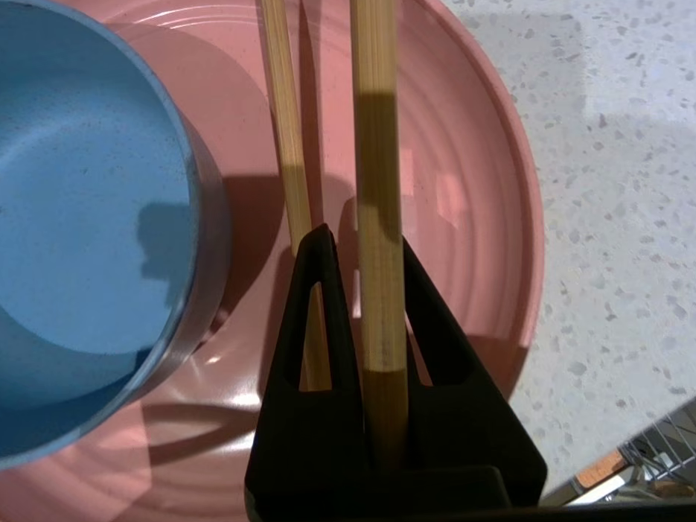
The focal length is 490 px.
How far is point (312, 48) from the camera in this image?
0.531 ft

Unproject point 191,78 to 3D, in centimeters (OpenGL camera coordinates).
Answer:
(-5.4, 6.3, -16.5)

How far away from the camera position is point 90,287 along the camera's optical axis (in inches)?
6.39

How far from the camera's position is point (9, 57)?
13.7cm

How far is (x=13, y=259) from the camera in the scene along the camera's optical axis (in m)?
0.164

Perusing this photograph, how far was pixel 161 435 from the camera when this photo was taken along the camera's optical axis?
0.519 feet

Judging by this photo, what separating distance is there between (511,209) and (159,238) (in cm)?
11.3

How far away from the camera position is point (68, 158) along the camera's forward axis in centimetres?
16.5

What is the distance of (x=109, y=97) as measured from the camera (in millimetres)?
158

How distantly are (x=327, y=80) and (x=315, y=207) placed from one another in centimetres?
4.2

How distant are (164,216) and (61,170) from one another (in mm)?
42

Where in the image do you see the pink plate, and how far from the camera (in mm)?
(475, 216), 147 mm

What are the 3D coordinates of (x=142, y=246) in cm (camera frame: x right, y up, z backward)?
(-7.1, 0.5, -16.2)

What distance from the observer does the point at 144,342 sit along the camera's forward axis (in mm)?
159

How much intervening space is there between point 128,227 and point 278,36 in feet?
0.265
